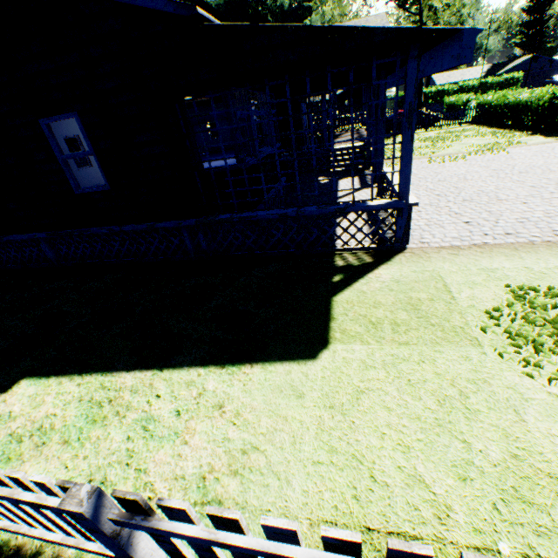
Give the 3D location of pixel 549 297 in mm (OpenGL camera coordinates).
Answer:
(3957, -274, -4078)

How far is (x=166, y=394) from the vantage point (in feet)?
11.9

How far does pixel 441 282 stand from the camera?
4809 millimetres

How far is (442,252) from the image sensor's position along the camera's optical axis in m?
5.70

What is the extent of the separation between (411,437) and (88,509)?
8.68 ft

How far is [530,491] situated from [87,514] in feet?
10.3

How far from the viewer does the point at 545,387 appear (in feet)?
9.63

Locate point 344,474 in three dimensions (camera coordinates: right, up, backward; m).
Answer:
(0.60, -1.78, -2.54)

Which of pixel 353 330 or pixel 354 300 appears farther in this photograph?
pixel 354 300

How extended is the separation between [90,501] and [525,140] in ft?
65.2

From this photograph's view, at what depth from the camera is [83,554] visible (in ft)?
7.62

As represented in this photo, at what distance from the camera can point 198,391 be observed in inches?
141

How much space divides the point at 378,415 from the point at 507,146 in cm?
1634

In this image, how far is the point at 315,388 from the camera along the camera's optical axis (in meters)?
3.37

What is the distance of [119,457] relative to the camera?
9.82 feet

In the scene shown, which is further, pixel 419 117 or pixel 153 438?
pixel 419 117

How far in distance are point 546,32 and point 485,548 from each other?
103844mm

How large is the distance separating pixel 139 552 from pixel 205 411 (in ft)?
5.06

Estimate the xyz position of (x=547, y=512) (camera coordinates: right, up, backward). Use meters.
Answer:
(2.04, -1.77, -2.12)

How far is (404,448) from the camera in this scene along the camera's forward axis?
2.65m

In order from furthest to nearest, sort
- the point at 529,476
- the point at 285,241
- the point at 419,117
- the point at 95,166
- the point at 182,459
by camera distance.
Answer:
the point at 419,117
the point at 95,166
the point at 285,241
the point at 182,459
the point at 529,476

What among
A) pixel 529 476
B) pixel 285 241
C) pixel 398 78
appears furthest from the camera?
pixel 285 241

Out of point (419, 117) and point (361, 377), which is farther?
point (419, 117)
